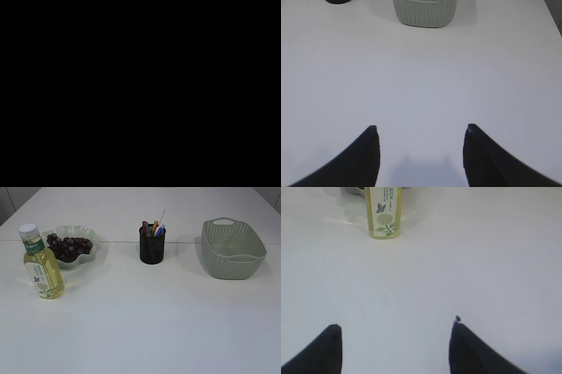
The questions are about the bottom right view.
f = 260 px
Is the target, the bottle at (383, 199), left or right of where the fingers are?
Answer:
left
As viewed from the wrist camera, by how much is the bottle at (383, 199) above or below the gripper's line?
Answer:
up: 3.0 centimeters
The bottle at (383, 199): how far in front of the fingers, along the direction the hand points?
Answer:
34.5 centimeters
